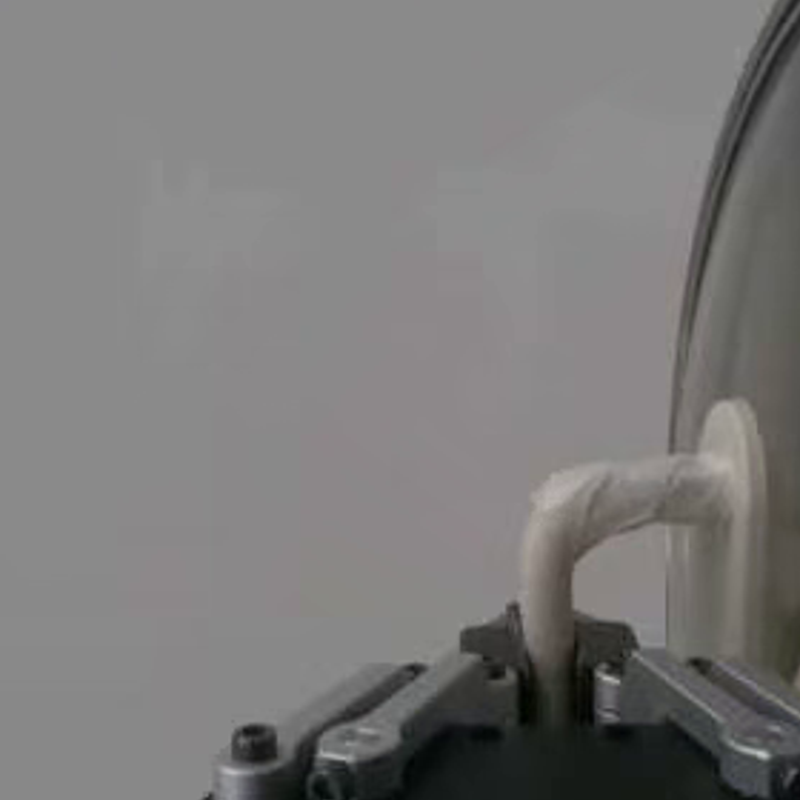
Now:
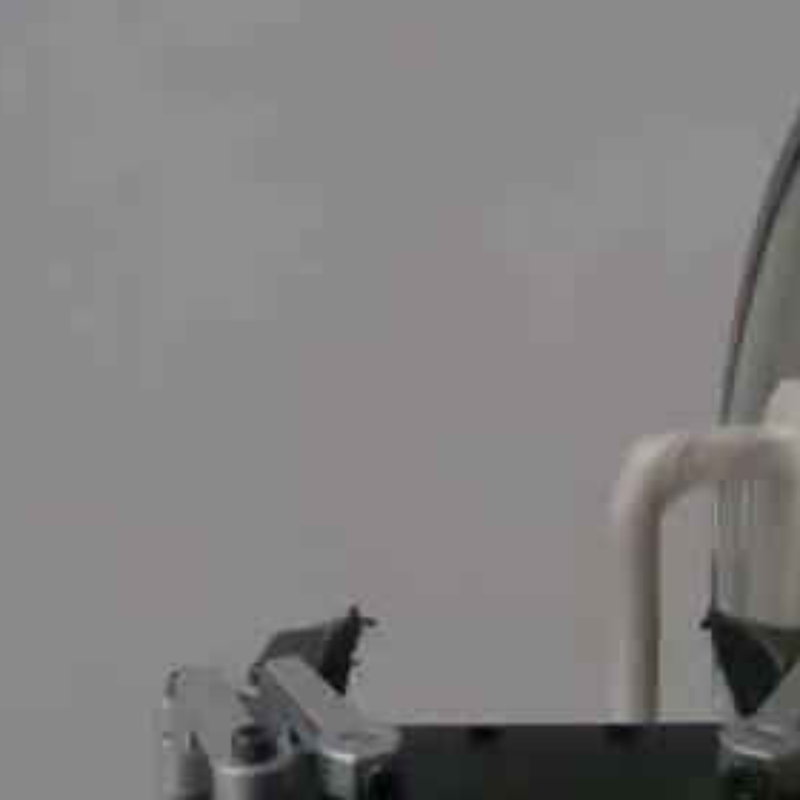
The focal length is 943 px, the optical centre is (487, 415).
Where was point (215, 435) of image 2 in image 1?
[146, 445]
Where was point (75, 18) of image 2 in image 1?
out of view
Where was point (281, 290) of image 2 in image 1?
[210, 286]
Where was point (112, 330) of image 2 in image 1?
[30, 336]
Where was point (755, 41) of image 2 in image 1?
[708, 0]
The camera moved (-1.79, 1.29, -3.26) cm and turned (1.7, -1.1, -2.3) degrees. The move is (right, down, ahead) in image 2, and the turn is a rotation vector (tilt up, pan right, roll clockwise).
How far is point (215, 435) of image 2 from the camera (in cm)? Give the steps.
In image 1: (146, 445)
Lens distortion: small
Without the rotation = (146, 445) rotated by (-1.7, 1.1, 2.3) degrees = (164, 459)
Shift in x = 164 − 215 = -51 px
Pixels from centre = 164 − 487 = -323 px
Depth = (focal length × move right − pixels from centre × move ahead) ÷ shift = (943 × (-1.79) − (-323) × (-3.26)) ÷ (-51) = (-1687.97 − 1052.98) ÷ (-51) = -2740.95 ÷ (-51) = 53.7 cm
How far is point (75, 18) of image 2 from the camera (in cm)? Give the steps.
In image 1: out of view, so can't triangulate
Estimated depth ≈ 57.6 cm
